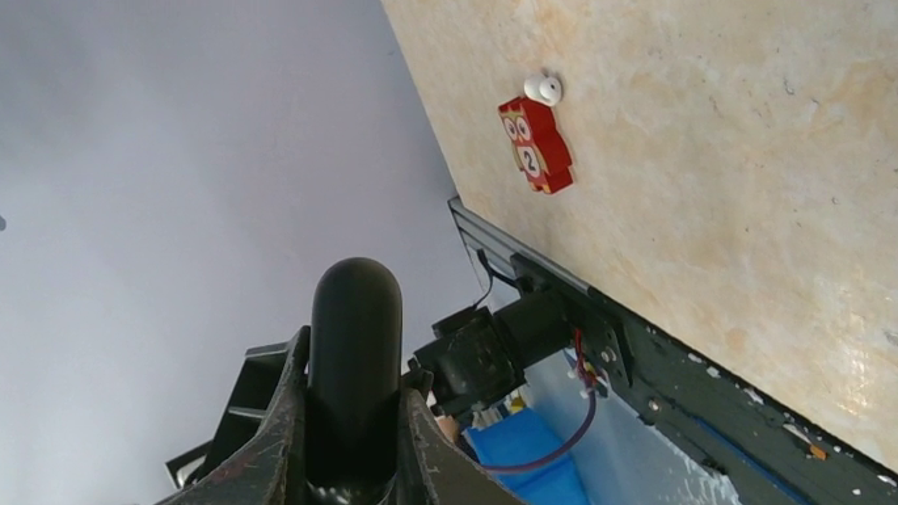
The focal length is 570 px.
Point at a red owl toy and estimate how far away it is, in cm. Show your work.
Location: (540, 150)
Endpoints: (517, 97), (557, 191)
Apparent size = √((557 − 517)² + (191 − 97)²) = 102 px
Actual size ≈ 7.3 cm
Distance from the camera = focal length × actual size / apparent size = 570 × 7.3 / 102 = 40.8 cm
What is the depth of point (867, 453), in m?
0.263
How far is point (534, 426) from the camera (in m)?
0.894
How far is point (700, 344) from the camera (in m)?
0.357
